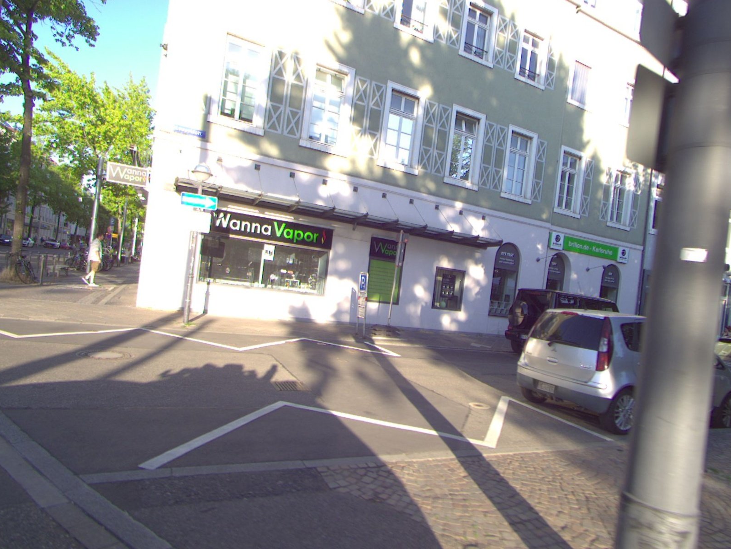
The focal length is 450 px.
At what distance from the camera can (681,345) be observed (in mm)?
1966

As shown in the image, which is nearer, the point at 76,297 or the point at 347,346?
the point at 347,346

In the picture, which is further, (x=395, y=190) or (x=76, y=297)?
(x=395, y=190)

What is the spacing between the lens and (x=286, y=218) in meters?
13.7

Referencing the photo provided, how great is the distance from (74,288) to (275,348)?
1016 cm

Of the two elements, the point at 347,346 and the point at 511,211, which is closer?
the point at 347,346

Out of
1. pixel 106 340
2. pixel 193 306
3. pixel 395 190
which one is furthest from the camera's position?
pixel 395 190

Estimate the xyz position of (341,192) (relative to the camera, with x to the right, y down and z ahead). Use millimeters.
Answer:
(-742, -2506, 14443)

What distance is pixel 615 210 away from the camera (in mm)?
20239

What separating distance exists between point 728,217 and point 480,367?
333 inches

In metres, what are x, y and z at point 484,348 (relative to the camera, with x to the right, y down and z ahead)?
(3.66, 2.19, 13.67)

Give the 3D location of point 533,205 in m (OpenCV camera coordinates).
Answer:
(6.66, -2.61, 17.72)

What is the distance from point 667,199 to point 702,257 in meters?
0.29

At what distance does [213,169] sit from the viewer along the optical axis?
1283cm

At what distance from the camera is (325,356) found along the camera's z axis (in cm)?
915

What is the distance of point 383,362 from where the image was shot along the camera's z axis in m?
9.20

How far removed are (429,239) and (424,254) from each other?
50cm

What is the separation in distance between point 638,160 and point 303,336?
32.6 ft

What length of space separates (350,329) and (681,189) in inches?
483

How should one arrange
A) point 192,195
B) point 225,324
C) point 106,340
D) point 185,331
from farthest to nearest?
point 225,324, point 192,195, point 185,331, point 106,340

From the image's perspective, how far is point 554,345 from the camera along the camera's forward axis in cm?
628

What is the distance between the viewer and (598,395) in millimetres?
5632

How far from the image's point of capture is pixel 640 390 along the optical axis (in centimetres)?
583
